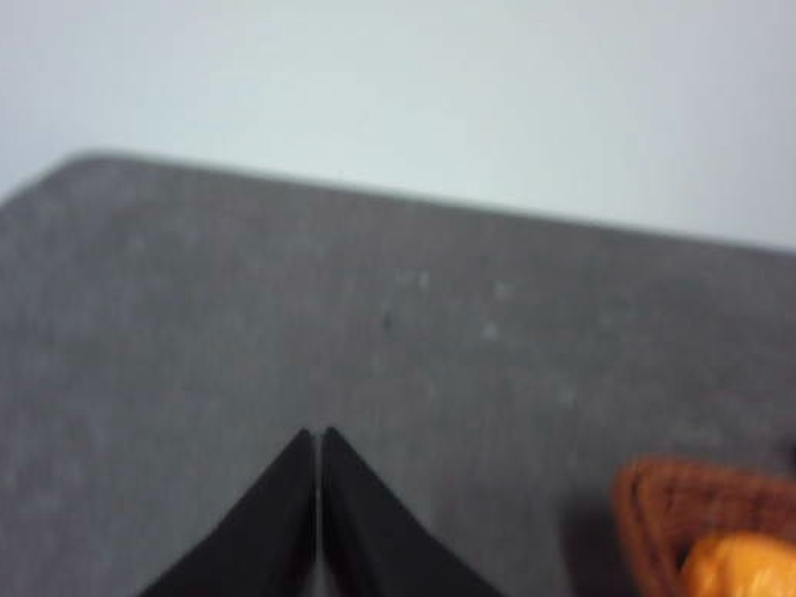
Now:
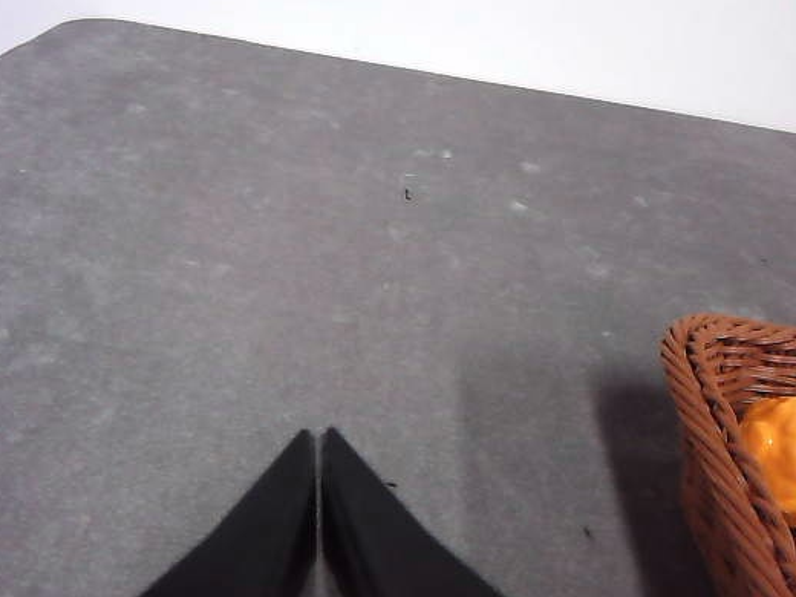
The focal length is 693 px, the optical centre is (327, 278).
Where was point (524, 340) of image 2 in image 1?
[496, 469]
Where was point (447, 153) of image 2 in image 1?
[425, 278]
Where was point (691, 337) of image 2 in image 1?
[637, 481]
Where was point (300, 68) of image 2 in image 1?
[289, 196]
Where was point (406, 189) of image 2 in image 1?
[386, 317]
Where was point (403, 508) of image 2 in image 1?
on the gripper
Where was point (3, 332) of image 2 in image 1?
[12, 476]
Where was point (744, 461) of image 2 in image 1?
out of view
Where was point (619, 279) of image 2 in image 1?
[585, 403]
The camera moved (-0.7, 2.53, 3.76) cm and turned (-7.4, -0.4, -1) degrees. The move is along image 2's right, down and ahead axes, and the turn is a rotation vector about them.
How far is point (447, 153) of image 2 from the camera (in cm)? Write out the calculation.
In image 1: (425, 278)
Lens distortion: small
Without the rotation = (425, 278) rotated by (7.4, 0.4, 1) degrees = (432, 190)
Shift in y = 190 - 153 = 37 px
Pixels from centre = 190 - 278 = -88 px
Depth = (focal length * move down - pixels from centre * move ahead) / shift = (693 * 2.53 - (-88) * 3.76) / 37 = (1753.29 - (-330.88)) / 37 = 2084.17 / 37 = 56.3 cm
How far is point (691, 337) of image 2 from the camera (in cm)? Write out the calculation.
In image 1: (637, 481)
Lens distortion: small
Without the rotation = (637, 481) rotated by (7.4, 0.4, 1) degrees = (631, 393)
Shift in x = 631 - 691 = -60 px
Pixels from centre = 631 - 327 = 304 px
Depth = (focal length * move right - pixels from centre * move ahead) / shift = (693 * (-0.7) - 304 * 3.76) / (-60) = (-485.1 - 1143.04) / (-60) = -1628.14 / (-60) = 27.1 cm
